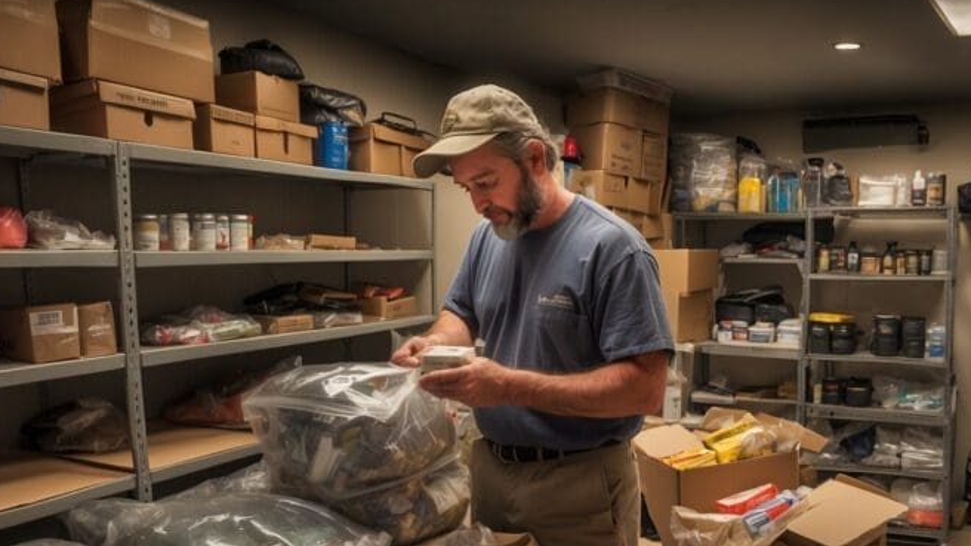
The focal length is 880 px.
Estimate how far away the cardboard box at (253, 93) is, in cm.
267.8
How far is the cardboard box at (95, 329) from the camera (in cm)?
221.1
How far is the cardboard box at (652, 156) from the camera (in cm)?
475.4
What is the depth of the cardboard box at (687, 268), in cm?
473.8
